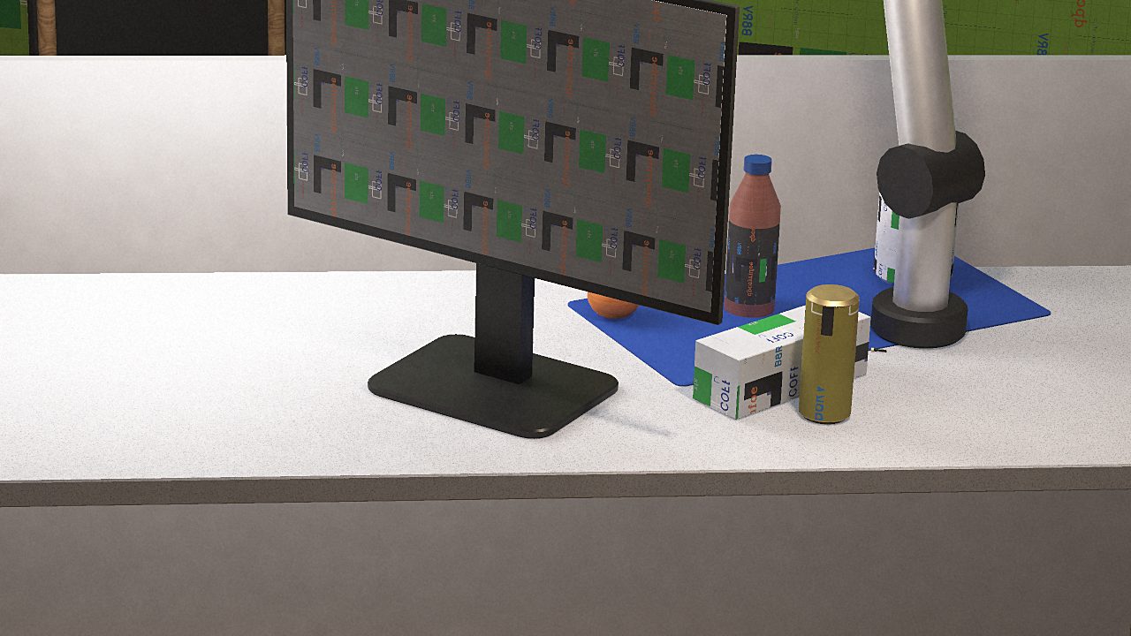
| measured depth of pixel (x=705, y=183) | 2.77m |
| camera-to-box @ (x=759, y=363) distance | 2.93m |
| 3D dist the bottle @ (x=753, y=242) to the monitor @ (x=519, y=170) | 0.37m |
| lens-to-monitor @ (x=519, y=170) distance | 2.88m |
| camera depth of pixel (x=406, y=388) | 2.96m |
